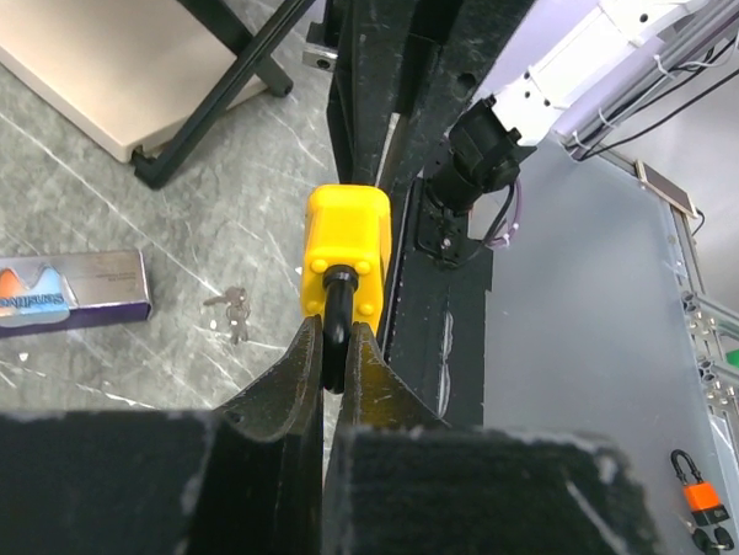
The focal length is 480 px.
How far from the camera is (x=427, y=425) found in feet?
0.24

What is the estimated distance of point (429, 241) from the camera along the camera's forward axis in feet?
1.91

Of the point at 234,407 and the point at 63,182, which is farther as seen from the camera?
the point at 63,182

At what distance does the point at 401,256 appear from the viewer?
22.24 inches

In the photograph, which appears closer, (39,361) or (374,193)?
(374,193)

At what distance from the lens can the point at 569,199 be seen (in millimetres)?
776

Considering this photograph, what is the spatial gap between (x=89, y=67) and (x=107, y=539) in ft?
1.81

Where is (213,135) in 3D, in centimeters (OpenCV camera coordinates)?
(-17.3, -15.6, 52.8)

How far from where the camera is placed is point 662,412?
638mm

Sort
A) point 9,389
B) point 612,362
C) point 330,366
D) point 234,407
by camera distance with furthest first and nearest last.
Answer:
point 612,362 > point 9,389 > point 330,366 > point 234,407

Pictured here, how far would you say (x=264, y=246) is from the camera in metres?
0.49

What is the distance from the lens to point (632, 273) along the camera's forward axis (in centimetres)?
75.8

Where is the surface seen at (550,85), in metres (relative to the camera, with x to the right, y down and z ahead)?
(0.178, -0.188, 0.471)

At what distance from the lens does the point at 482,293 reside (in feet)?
1.94

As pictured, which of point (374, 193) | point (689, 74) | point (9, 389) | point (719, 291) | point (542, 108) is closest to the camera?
point (374, 193)

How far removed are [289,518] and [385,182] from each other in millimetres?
147

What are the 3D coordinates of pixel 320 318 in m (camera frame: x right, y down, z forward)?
(-0.015, 0.012, 0.144)

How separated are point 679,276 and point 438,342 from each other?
0.55 metres

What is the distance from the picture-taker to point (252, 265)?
47.5cm

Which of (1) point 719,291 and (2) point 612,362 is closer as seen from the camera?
(2) point 612,362

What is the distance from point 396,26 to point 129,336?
34.6cm

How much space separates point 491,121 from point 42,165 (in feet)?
1.44

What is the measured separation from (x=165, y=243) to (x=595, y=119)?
718 millimetres
